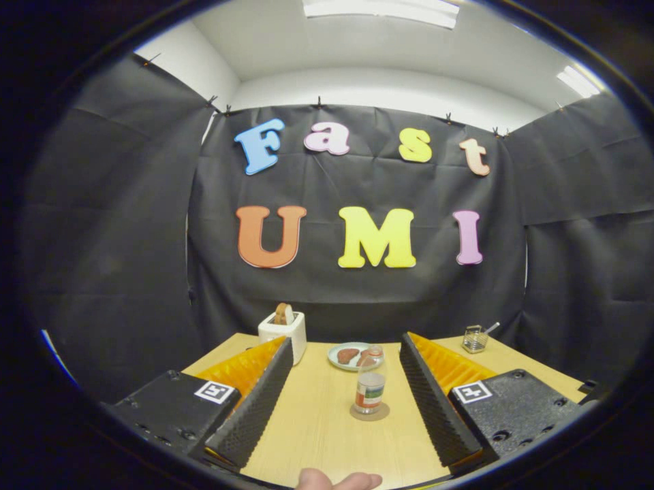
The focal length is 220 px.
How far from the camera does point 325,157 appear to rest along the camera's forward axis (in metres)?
1.036

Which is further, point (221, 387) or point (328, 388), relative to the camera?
point (328, 388)

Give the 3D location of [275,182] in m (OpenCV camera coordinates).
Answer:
(-0.250, -0.342, 1.015)

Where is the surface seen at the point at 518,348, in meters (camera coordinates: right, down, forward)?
(1.114, 0.694, 0.799)

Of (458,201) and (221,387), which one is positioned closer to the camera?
(221,387)

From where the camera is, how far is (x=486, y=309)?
35.49 inches

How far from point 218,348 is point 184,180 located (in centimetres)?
87.2

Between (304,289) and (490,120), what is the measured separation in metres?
1.968

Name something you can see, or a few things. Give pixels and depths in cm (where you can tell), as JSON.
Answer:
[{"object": "coaster", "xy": [369, 412], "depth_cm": 35.6}, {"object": "wire basket", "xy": [475, 339]}, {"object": "toaster", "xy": [274, 331], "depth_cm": 61.4}, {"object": "counter", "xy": [319, 436]}]

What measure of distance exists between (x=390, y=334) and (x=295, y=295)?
0.460 m

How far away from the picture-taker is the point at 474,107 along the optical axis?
3.858ft

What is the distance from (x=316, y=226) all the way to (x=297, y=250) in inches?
5.69

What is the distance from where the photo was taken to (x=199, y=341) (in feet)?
2.878

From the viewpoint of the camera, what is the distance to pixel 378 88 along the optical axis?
122.1cm

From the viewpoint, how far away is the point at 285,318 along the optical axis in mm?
704

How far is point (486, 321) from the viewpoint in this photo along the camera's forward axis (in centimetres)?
89.1

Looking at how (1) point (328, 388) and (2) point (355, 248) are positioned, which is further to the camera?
(2) point (355, 248)

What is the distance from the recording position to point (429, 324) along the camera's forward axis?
89.3cm
